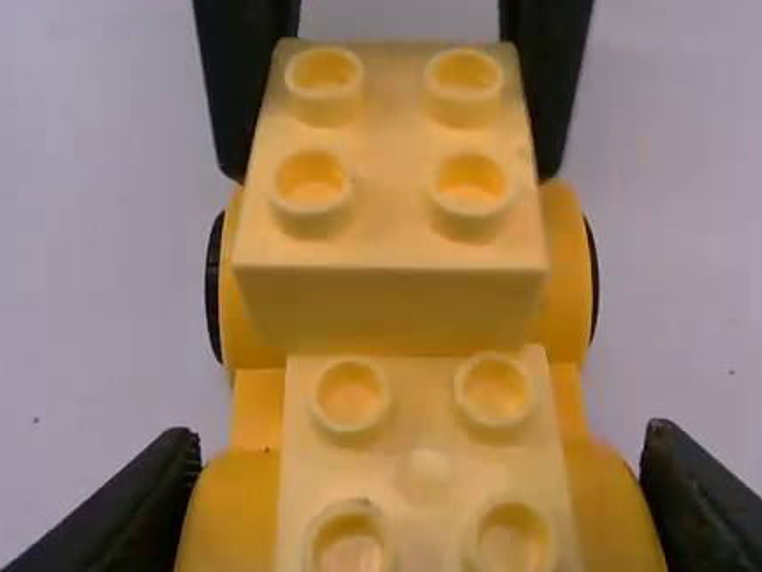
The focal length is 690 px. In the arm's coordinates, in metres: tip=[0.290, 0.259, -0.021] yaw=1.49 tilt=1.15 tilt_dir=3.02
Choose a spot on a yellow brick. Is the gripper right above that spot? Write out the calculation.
Yellow brick: at (391, 294)
Going straight down, the gripper lands at: (418, 467)
Offset right in the image: about -0.005 m
Offset up in the image: about 0.008 m
Image right, in the arm's axes = (cos(yaw), sin(yaw)) = (cos(1.49), sin(1.49)) = (0.081, 0.997)
Image up, in the arm's axes = (-sin(yaw), cos(yaw)) = (-0.997, 0.081)
Move = offset right * image right + offset up * image up = -0.005 * (0.081, 0.997) + 0.008 * (-0.997, 0.081) = (-0.008, -0.004) m
Target = tip + move = (0.290, 0.259) + (-0.008, -0.004) = (0.282, 0.255) m
Distance to move = sqrt((-0.008)^2 + (-0.004)^2) = 0.009 m
Lined up (within 0.02 m)? 0.009 < 0.02, so yes
